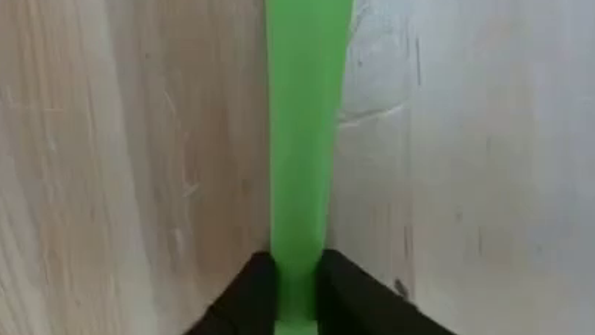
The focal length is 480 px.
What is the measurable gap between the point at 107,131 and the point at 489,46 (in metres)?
0.07

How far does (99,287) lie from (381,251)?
6.0cm

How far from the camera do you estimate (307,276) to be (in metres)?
0.10

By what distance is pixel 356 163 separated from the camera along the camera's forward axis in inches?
3.76

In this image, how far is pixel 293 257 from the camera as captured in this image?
3.72 inches

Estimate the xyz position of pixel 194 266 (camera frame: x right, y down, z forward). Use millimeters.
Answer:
(-22, 21, 97)

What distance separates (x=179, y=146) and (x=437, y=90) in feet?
0.17

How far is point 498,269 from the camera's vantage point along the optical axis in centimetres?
10.2

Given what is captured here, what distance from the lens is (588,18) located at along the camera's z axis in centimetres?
9.3

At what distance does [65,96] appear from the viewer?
0.09 metres

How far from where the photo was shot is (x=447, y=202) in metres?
0.10

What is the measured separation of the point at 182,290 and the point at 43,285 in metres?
0.03

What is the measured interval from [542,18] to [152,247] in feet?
0.28

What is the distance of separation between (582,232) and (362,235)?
4.5 cm

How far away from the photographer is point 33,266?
0.10 m

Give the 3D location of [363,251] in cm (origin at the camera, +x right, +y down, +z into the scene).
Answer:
(1.3, 1.8, 9.9)

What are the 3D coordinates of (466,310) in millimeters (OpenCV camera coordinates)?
(36, 31, 104)

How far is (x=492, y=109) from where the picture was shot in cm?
9.5
